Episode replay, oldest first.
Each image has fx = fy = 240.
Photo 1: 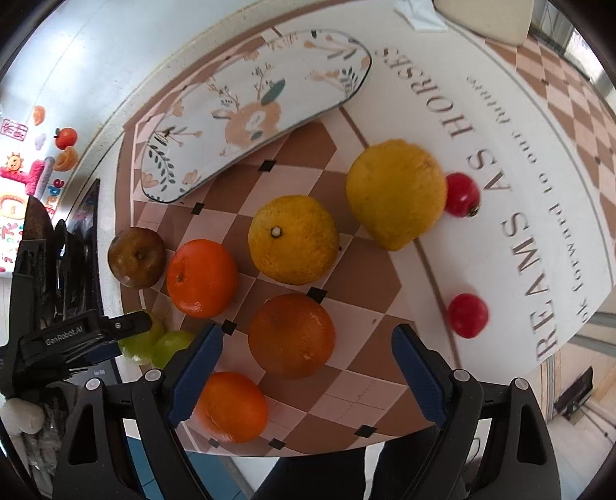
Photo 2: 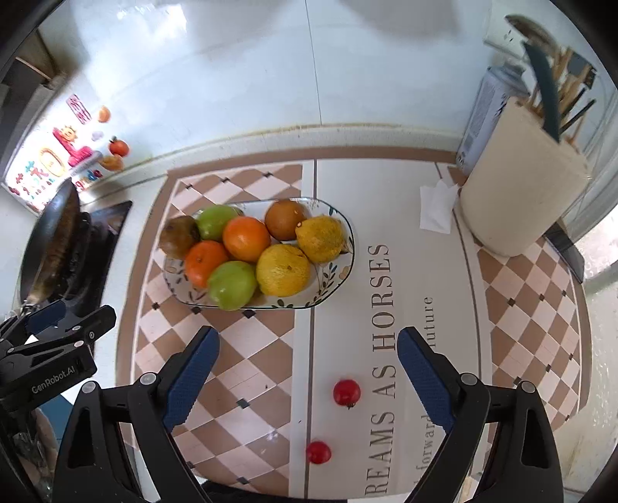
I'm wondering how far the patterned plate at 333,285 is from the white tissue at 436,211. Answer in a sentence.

The distance of the white tissue at 436,211 from the patterned plate at 333,285 is about 191 mm.

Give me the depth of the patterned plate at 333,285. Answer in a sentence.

The z-distance from the camera to the patterned plate at 333,285 is 278 mm.

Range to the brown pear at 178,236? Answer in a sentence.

The image puts the brown pear at 178,236 at a depth of 279 mm.

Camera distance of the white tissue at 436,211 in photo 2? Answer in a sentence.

The camera's distance to the white tissue at 436,211 in photo 2 comes out to 309 mm.

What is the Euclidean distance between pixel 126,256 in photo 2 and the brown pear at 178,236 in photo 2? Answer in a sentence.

A string stretched from pixel 126,256 in photo 2 to the brown pear at 178,236 in photo 2 would measure 207 mm.

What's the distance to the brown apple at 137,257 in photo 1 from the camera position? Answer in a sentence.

By my estimate, the brown apple at 137,257 in photo 1 is 178 mm from the camera.

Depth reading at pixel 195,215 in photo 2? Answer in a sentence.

By my estimate, pixel 195,215 in photo 2 is 380 mm from the camera.

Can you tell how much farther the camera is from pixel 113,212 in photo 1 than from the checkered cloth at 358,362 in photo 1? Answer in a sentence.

Pixel 113,212 in photo 1 is more remote from the camera than the checkered cloth at 358,362 in photo 1 by 116 mm.

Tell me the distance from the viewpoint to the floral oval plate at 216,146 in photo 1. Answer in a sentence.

The camera sees the floral oval plate at 216,146 in photo 1 at a depth of 210 mm.

